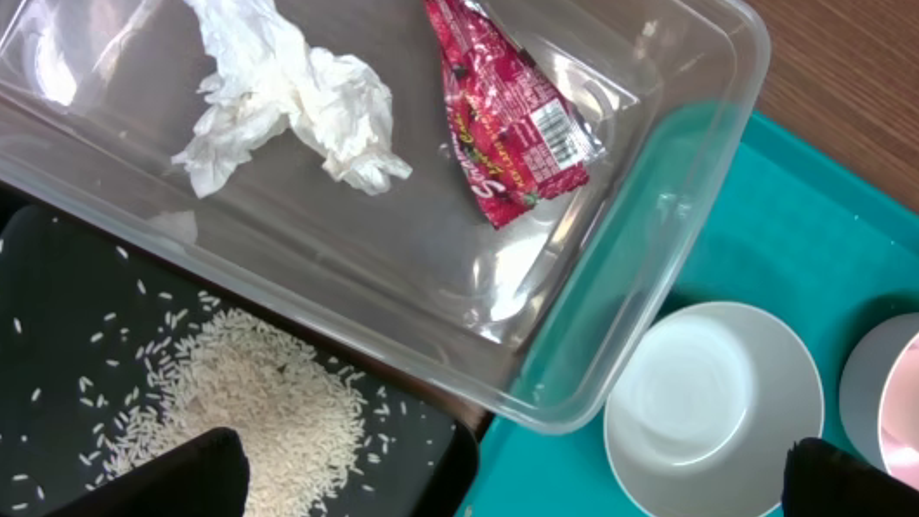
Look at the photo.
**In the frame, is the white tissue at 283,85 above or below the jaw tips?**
above

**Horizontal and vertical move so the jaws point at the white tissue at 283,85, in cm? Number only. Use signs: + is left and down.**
+10, -3

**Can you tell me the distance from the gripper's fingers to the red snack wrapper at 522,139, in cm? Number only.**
21

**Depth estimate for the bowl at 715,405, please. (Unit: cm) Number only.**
33

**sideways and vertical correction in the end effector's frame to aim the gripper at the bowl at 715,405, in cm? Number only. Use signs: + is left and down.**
-12, +15

